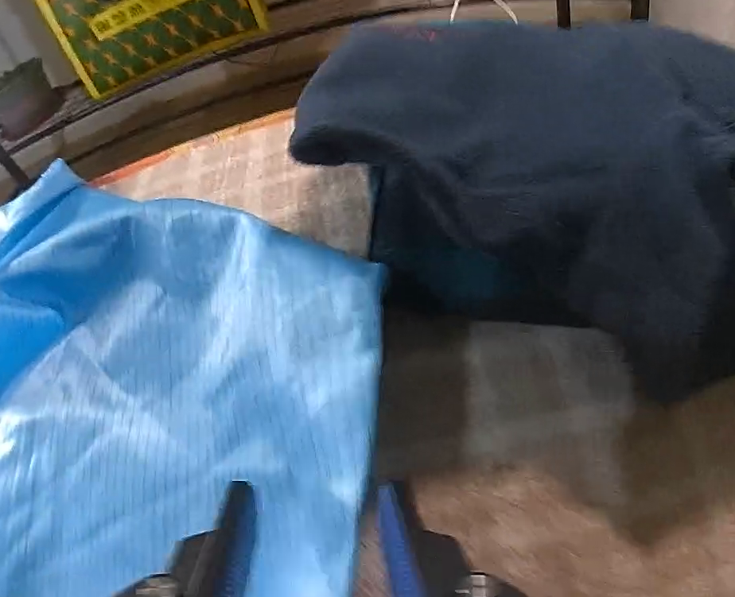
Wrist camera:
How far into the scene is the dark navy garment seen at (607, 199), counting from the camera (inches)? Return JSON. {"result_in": 6.6}
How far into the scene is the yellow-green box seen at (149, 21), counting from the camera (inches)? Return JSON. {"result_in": 25.0}
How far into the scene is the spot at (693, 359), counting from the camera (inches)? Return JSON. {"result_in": 6.1}
